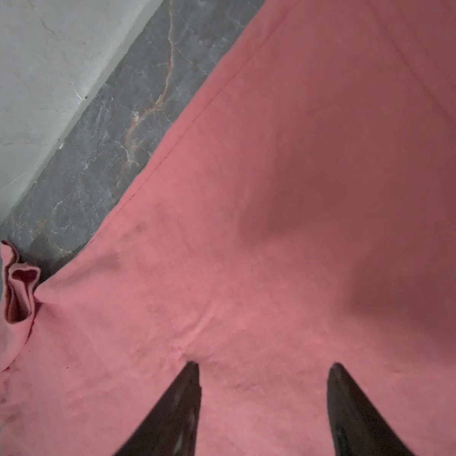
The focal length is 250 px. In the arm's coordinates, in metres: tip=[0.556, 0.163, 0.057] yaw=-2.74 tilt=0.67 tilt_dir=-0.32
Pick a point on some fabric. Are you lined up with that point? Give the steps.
Fabric: at (383, 205)
Where the gripper would land if lowered vertically: (301, 332)
Offset right in the image ≈ 0.037 m
Offset up in the image ≈ 0.059 m
Image right, in the arm's axes = (cos(yaw), sin(yaw)) = (cos(-2.74), sin(-2.74)) = (-0.920, -0.391)
Image up, in the arm's axes = (-sin(yaw), cos(yaw)) = (0.391, -0.920)
Move = offset right × image right + offset up × image up = 0.037 × (-0.920, -0.391) + 0.059 × (0.391, -0.920) = (-0.011, -0.069) m
New position = tip + move = (0.556, 0.163) + (-0.011, -0.069) = (0.545, 0.094) m
Length of the move = √((-0.011)² + (-0.069)²) = 0.070 m
Lined up (within 0.02 m)? 0.070 ≥ 0.02, so no
